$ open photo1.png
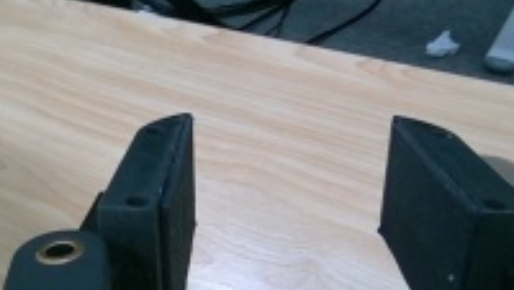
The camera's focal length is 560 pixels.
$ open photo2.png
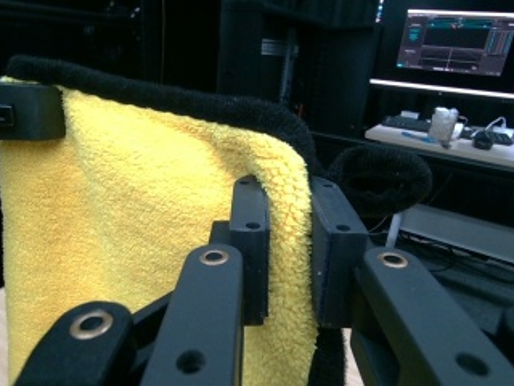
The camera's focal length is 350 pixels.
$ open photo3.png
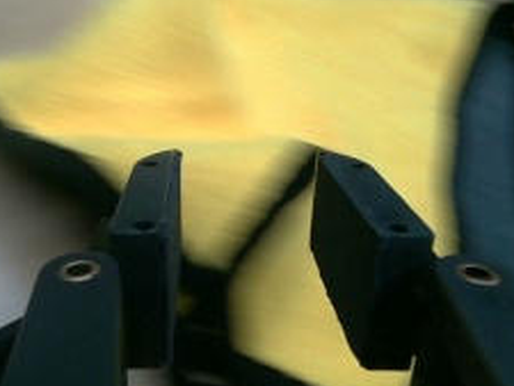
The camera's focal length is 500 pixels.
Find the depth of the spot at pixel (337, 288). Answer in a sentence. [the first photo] Seen from the camera, the spot at pixel (337, 288) lies at a depth of 26.2 centimeters.
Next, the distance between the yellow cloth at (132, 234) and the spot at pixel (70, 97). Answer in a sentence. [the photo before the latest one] The real-world distance between the yellow cloth at (132, 234) and the spot at pixel (70, 97) is approximately 7.2 centimeters.
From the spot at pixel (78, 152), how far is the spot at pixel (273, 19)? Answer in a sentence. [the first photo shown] A straight line from the spot at pixel (78, 152) to the spot at pixel (273, 19) would be 123.7 centimeters long.
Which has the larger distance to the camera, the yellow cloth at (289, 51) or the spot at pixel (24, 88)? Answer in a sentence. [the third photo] Comparing how far the yellow cloth at (289, 51) and the spot at pixel (24, 88) are from the camera, the farther is the yellow cloth at (289, 51).
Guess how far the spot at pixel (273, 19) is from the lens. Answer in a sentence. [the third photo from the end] The spot at pixel (273, 19) has a depth from the camera of 153.1 centimeters.
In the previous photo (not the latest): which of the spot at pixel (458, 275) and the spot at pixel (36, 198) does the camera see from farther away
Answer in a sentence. When the spot at pixel (458, 275) and the spot at pixel (36, 198) are compared by camera distance, the farther is the spot at pixel (458, 275).
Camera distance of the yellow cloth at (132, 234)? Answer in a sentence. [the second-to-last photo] The yellow cloth at (132, 234) is at a depth of 13.1 centimeters.
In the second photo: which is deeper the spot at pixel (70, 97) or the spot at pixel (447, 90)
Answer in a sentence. Comparing the spot at pixel (447, 90) and the spot at pixel (70, 97), the more distant object is the spot at pixel (447, 90).
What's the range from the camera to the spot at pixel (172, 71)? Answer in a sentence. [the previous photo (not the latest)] Seen from the camera, the spot at pixel (172, 71) lies at a depth of 147.2 centimeters.
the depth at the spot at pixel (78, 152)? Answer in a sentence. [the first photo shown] Looking through the camera, the spot at pixel (78, 152) is about 35.5 centimeters away.
